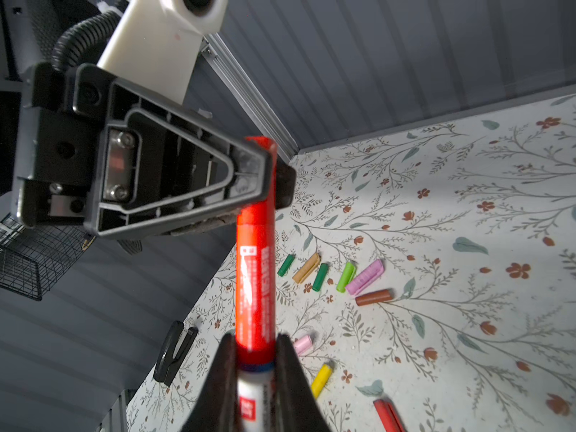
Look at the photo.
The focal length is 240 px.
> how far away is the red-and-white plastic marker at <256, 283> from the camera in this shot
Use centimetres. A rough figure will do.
8
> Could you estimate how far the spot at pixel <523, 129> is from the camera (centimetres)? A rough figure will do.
35
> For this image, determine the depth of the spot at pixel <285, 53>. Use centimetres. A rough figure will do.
53
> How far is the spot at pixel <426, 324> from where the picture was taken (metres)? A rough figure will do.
0.27
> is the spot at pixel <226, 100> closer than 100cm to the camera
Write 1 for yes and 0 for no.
1
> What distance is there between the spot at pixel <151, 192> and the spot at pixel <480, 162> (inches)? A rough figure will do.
16
